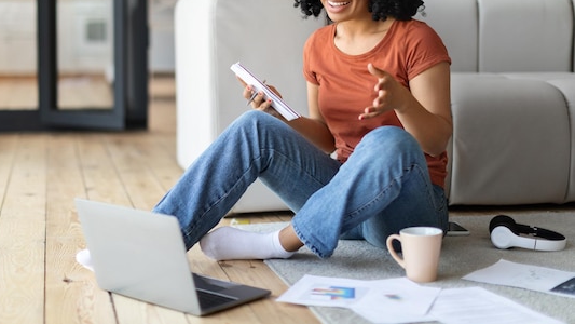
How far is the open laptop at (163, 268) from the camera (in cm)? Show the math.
Opposite edges: (85, 240), (269, 291)
True size ≈ 38.0 cm
Size in the image = √((269 - 85)² + (291 - 240)²) = 191 px
Focal length ≈ 850 px
Distance from the camera = focal length · true size / size in the image = 850 · 38.0 / 191 = 169.1 cm
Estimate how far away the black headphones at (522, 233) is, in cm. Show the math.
Opposite edges: (489, 233), (565, 237)
True size ≈ 19.1 cm
Size in the image = √((565 - 489)² + (237 - 233)²) = 76 px
Distance from the camera = focal length · true size / size in the image = 850 · 19.1 / 76 = 213.6 cm
